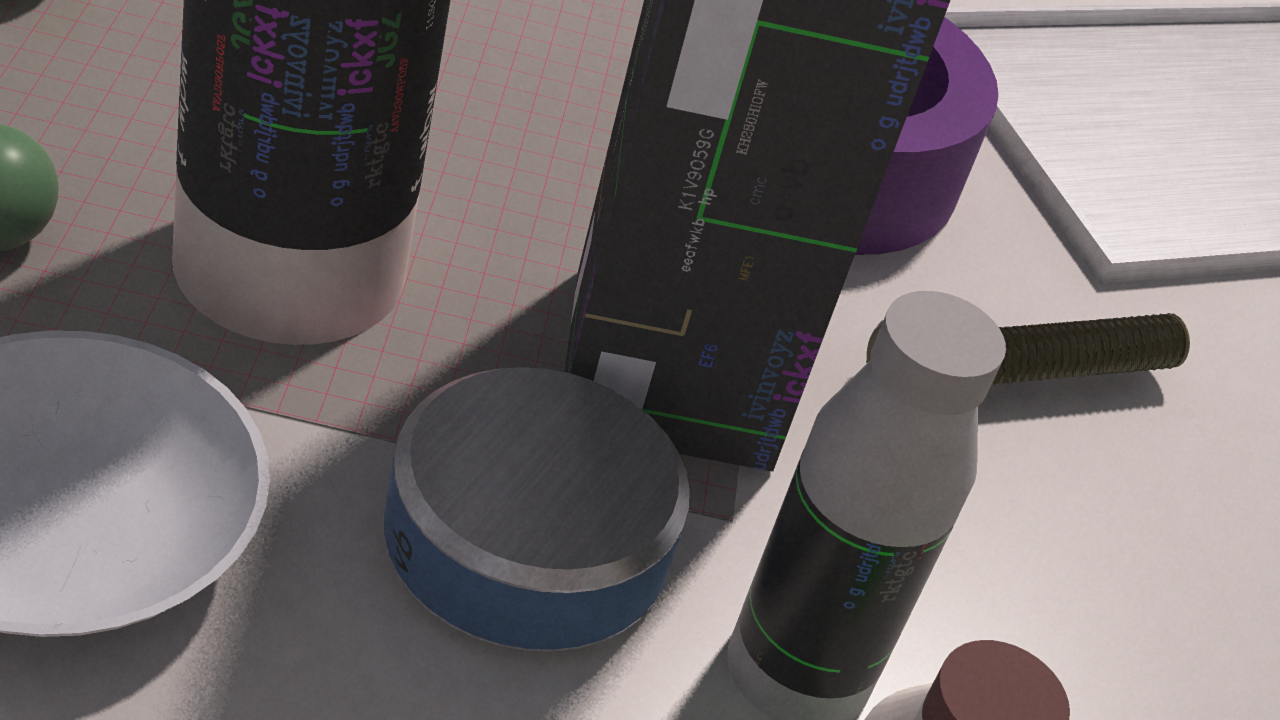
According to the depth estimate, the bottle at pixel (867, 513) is 0.46 m from the camera.
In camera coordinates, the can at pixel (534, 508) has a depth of 0.51 m.
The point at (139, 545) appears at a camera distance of 0.51 m.
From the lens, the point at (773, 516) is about 0.58 m away.
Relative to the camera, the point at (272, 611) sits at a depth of 0.51 m.
